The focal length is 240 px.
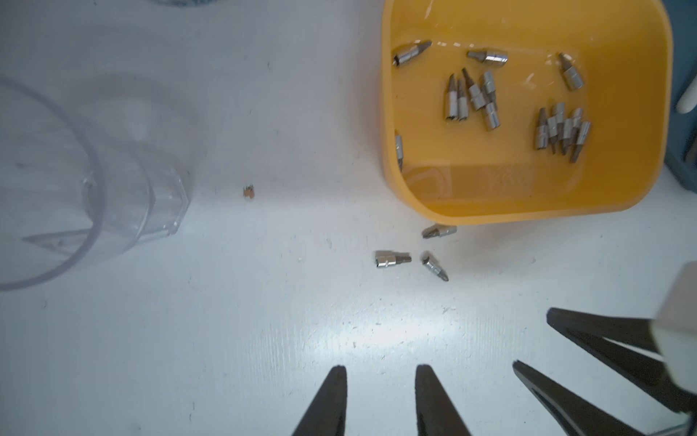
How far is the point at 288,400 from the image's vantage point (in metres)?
0.226

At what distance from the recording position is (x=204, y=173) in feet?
0.637

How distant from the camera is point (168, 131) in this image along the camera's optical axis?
18.7 cm

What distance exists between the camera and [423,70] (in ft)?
0.738

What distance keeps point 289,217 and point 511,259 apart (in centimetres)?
23.7

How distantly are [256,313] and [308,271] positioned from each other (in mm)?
56

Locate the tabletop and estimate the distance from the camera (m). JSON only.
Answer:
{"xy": [263, 320], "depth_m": 0.214}

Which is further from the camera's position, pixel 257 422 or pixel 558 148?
pixel 558 148

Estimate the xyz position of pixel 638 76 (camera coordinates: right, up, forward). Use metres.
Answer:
(0.253, 0.129, 0.222)

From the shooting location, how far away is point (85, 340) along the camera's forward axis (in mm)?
187

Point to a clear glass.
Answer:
[132,170]

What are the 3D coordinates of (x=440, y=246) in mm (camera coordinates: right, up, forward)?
(82, -19, 248)

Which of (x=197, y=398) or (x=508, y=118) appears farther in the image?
(x=508, y=118)

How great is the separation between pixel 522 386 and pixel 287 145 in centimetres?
35.0

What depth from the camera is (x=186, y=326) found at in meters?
0.201

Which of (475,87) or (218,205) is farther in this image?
(475,87)

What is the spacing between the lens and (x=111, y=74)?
0.580 ft

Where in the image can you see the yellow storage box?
(489, 212)

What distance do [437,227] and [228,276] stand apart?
0.633 feet

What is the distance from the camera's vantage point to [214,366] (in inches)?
8.18
